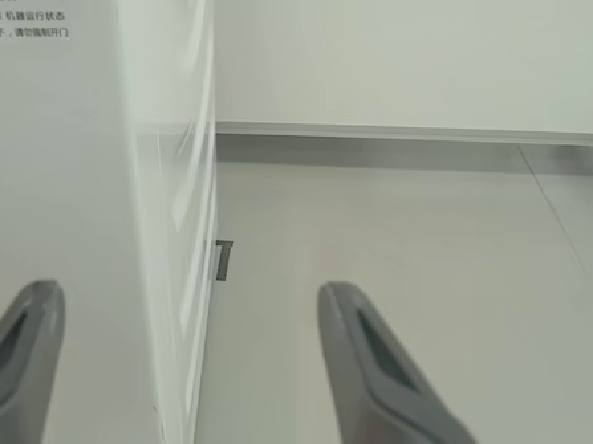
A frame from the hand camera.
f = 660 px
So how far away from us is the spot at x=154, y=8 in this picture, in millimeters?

Approx. 294 millimeters.

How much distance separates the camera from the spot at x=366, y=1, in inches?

Approx. 32.2 inches.

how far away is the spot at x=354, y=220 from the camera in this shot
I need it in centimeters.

Approx. 85.5 centimeters.

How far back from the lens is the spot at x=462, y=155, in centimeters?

Approx. 101.4 centimeters.

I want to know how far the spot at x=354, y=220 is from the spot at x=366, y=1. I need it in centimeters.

Approx. 26.5 centimeters.

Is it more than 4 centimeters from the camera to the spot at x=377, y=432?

Yes.

